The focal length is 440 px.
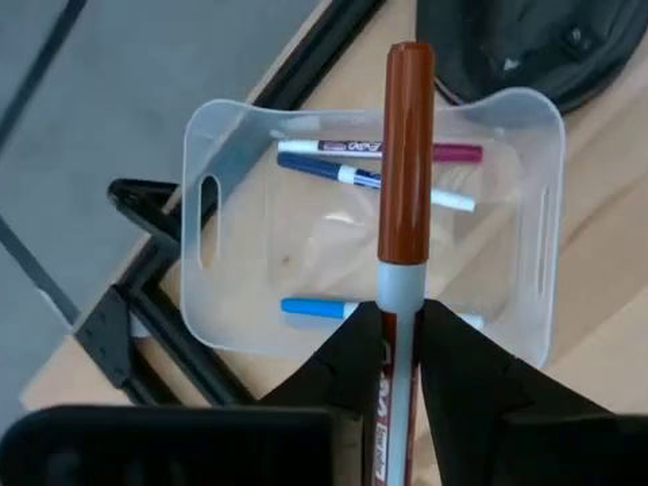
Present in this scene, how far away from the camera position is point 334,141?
300mm

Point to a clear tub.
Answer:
(215, 203)

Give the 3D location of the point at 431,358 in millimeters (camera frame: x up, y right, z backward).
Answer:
(-21, 20, -79)

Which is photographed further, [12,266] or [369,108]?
[12,266]

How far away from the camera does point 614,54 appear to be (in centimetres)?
22.8

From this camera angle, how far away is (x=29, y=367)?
1413 mm

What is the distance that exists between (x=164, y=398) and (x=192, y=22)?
117.3cm

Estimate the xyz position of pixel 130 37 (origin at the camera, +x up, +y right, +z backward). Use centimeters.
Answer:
(59.6, -55.9, -129.1)

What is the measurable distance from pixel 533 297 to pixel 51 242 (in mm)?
1478

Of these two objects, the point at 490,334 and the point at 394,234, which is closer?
the point at 394,234

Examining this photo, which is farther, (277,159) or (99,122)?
(99,122)

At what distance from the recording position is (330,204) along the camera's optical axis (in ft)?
1.015

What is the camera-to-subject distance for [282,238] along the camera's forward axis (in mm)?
323

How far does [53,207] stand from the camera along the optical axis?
138.5cm

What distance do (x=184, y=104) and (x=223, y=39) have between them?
20.5 centimetres

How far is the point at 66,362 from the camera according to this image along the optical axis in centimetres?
37.4

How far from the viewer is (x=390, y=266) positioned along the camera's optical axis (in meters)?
0.094

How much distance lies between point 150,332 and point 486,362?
1.034ft
